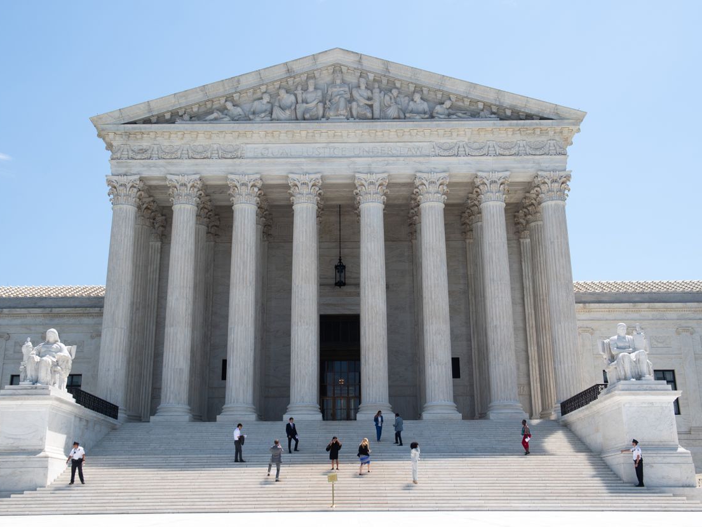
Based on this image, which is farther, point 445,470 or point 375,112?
point 375,112

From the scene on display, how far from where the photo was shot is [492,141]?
36.5 m

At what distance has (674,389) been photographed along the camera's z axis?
41.0 meters

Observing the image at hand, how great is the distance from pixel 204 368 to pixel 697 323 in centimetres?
2605

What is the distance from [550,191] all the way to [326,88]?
11.8 m

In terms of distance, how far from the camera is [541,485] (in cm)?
2402

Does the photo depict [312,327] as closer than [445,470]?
No

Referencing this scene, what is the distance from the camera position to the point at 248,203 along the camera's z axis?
36.0 metres

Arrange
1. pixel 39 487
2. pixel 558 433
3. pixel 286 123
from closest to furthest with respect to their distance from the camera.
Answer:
pixel 39 487 < pixel 558 433 < pixel 286 123

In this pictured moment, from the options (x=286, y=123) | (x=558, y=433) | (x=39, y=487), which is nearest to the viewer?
(x=39, y=487)

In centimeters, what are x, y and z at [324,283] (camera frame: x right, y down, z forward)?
(-147, 112, 4220)

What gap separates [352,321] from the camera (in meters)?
42.1

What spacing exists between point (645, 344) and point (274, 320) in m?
20.5

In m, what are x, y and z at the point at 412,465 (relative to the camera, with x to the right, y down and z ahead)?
(1.95, 6.39, 24.32)

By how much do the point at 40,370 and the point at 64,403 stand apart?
144cm

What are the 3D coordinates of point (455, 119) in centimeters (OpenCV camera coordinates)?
(495, -681, 3638)

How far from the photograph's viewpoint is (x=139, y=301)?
124 ft

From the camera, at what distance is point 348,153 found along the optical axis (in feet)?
119

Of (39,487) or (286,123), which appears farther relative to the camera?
(286,123)

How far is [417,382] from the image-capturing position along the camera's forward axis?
39.8 meters

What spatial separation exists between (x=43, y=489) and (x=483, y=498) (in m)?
13.8

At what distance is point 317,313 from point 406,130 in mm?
9550

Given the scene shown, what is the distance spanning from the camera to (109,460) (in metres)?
27.3
